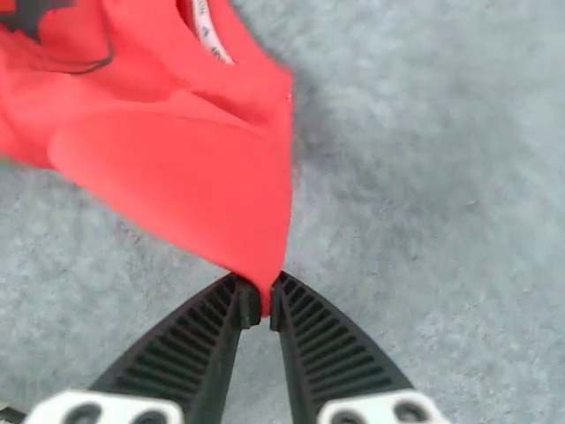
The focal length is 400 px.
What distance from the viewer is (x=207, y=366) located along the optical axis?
89mm

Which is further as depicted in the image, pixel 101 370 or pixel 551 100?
pixel 551 100

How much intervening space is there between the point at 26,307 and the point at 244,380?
0.499 feet

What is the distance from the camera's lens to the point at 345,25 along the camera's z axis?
26.6 centimetres

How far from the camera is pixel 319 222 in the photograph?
284 millimetres

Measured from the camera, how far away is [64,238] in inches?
9.81

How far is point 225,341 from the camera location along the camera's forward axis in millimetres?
101

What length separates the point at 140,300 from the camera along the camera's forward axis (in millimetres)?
266

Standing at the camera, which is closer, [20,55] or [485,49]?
[20,55]

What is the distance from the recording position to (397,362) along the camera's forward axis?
0.32 metres

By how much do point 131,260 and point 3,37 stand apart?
14.2 cm

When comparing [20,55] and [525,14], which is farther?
[525,14]

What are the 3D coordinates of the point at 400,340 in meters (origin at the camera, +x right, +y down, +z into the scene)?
(0.086, 0.101, 0.315)

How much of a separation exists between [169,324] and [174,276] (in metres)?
0.18

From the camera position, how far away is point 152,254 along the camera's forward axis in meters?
0.26

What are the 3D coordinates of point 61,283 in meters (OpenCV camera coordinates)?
(-0.145, 0.045, 0.253)

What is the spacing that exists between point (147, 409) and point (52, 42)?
22.0 centimetres

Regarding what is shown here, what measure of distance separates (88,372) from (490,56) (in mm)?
358

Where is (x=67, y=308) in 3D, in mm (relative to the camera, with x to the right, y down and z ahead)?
(-143, 62, 256)

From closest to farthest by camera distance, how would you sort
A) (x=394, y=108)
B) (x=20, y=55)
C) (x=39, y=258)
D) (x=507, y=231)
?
(x=20, y=55), (x=39, y=258), (x=394, y=108), (x=507, y=231)

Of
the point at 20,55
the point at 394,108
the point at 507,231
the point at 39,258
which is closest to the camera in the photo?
the point at 20,55

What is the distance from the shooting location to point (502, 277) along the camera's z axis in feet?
1.07
